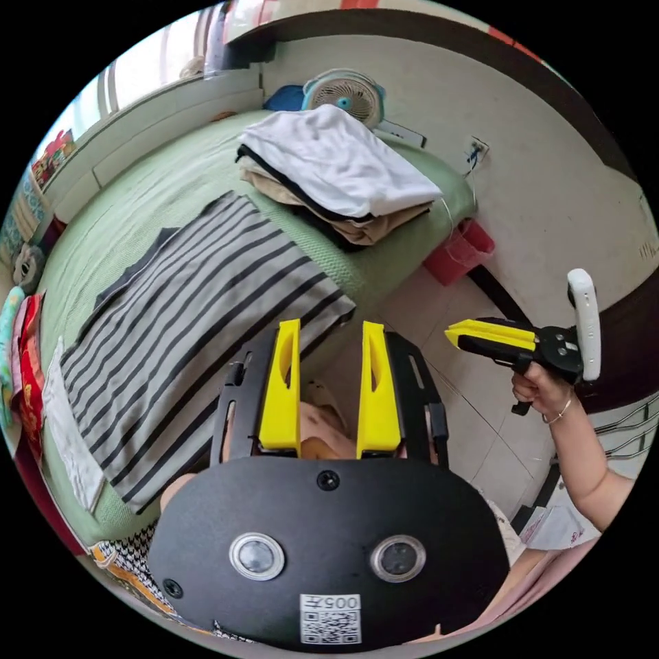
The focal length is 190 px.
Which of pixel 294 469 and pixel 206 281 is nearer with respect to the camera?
pixel 294 469

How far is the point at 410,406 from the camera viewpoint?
7.3 cm

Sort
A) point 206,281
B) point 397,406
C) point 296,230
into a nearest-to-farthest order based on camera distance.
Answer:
1. point 397,406
2. point 206,281
3. point 296,230

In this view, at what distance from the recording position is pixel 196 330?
0.25 m

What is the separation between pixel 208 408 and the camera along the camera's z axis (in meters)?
0.24

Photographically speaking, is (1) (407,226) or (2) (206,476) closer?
(2) (206,476)

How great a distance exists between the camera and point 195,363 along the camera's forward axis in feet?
0.79

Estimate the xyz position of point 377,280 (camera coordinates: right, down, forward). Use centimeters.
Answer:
(8.9, -10.2, 35.9)

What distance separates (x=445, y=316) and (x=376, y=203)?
90.8 centimetres

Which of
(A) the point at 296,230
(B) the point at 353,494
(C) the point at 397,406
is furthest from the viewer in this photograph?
(A) the point at 296,230

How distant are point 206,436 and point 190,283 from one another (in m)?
0.26

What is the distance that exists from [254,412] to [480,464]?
50.02 inches

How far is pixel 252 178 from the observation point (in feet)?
1.05

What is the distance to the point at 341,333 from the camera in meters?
0.35

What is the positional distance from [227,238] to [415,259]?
0.41 m

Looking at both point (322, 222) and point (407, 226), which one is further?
point (407, 226)

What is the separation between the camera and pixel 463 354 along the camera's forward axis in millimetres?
879

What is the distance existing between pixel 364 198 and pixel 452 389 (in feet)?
3.08

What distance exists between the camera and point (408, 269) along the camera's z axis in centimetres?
40.5

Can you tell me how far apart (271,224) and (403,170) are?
291 millimetres

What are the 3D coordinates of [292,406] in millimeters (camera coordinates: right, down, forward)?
(-16, 29, 73)

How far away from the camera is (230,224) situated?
320 millimetres

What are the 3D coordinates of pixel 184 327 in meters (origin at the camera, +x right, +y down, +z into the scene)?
(-0.233, -0.009, 0.253)
